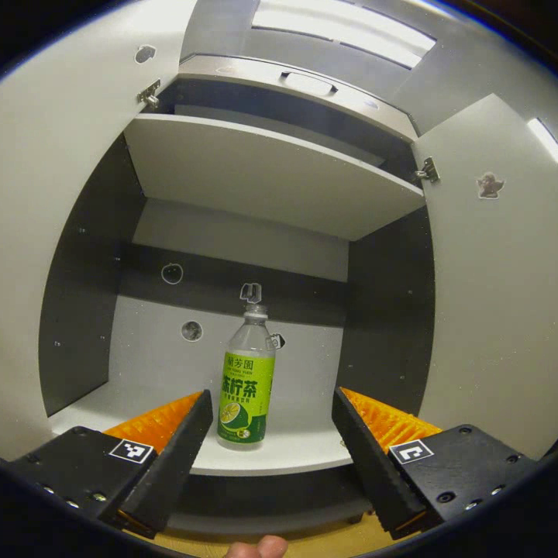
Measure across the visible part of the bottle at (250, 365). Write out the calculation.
Physical size ~ 5.8 cm
Edges: (223, 362), (274, 368)
Size in pixels = sqrt((274 - 223)**2 + (368 - 362)**2) = 51 px
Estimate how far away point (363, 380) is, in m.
0.422
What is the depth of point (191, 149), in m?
0.301
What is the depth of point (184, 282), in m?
0.447
